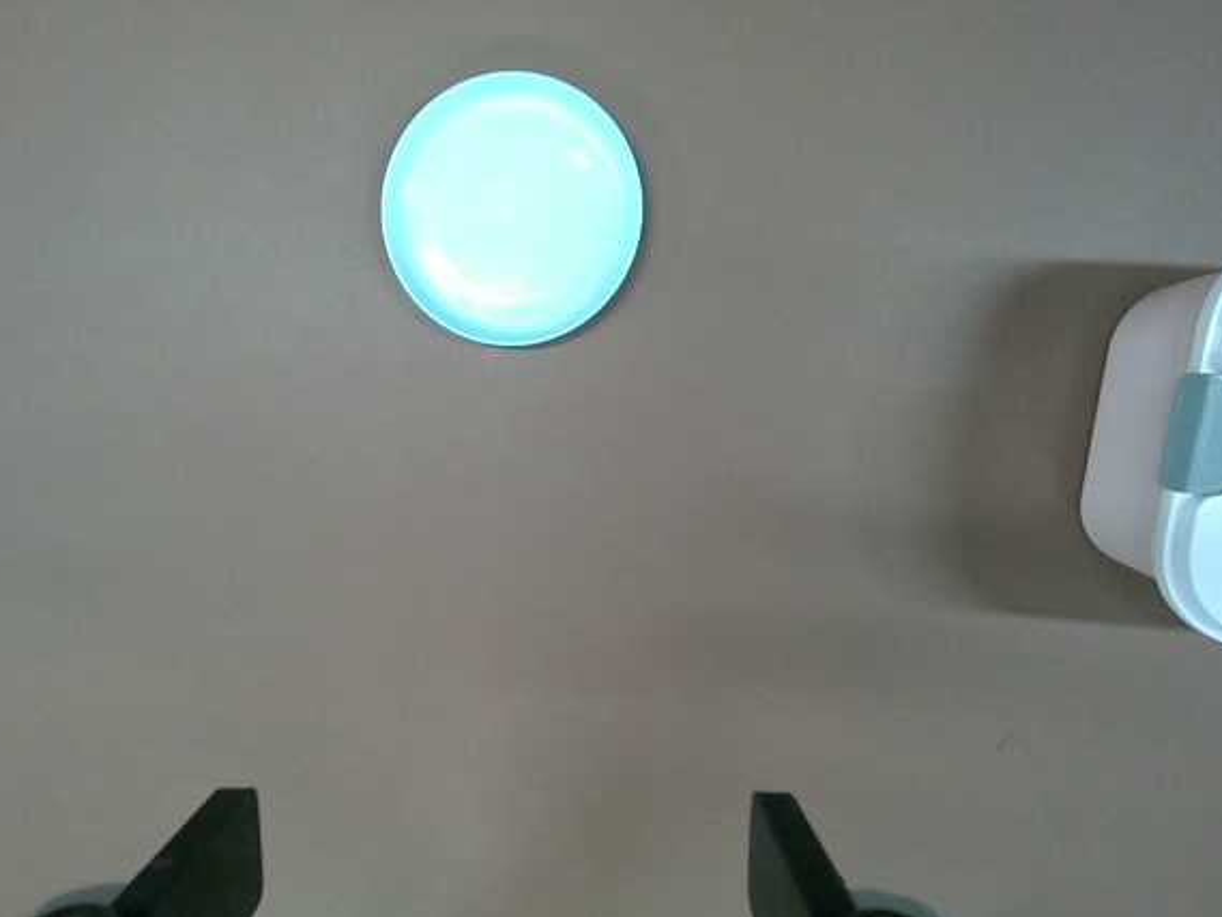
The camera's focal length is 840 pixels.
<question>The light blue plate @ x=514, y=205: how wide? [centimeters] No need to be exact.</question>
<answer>18 cm</answer>
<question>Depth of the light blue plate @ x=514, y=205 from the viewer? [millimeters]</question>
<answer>592 mm</answer>
